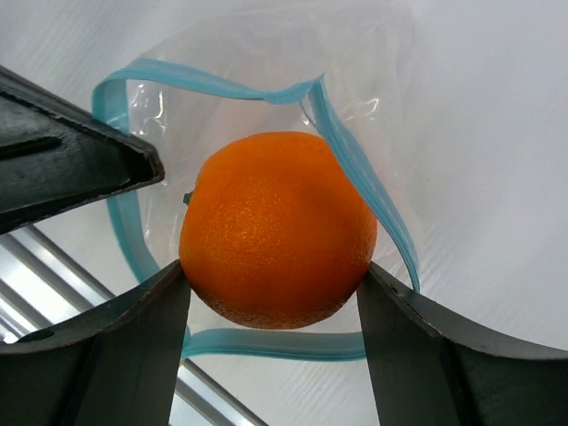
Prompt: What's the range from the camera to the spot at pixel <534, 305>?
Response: About 21.6 cm

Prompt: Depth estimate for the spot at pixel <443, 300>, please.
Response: About 22.1 cm

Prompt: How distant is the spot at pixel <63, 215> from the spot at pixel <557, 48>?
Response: About 32.8 cm

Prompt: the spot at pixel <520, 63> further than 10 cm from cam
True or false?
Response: True

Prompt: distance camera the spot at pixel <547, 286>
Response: About 21.5 cm

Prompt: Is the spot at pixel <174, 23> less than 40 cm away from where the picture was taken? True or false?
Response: True

